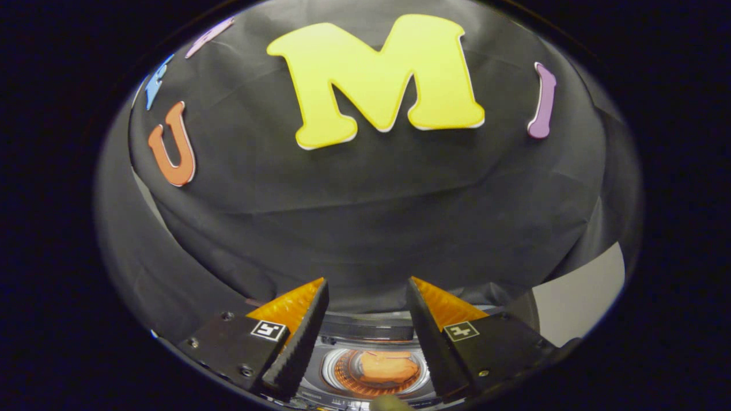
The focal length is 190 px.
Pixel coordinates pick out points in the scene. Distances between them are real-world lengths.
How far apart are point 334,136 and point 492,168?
0.36m

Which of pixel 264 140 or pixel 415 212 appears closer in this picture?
pixel 264 140

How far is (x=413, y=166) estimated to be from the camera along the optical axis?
0.35 meters

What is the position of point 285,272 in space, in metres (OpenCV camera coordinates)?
(-0.312, 0.295, 0.626)

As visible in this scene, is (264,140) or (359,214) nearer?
(264,140)

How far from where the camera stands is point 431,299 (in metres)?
0.11

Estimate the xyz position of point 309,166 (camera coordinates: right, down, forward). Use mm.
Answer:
(-113, -90, 357)

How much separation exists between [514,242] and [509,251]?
2.43 inches

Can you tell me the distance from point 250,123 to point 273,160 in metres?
0.11

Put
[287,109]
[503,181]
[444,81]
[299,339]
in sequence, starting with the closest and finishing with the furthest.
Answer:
[299,339]
[444,81]
[287,109]
[503,181]

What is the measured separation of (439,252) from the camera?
0.53 metres

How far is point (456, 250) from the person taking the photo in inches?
20.64

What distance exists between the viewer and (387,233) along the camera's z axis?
18.73 inches

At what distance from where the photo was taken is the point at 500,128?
288 mm

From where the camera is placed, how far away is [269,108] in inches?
10.59

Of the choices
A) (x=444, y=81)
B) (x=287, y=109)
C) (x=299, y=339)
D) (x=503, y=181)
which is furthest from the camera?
(x=503, y=181)

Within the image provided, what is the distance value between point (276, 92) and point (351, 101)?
146 mm

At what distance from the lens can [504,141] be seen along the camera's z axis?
12.11 inches

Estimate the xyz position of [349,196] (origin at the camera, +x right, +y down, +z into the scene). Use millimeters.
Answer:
(-34, -24, 404)

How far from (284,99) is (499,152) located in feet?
1.53

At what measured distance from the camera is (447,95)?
0.25 metres

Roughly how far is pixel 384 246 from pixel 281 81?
521mm

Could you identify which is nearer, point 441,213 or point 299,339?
point 299,339
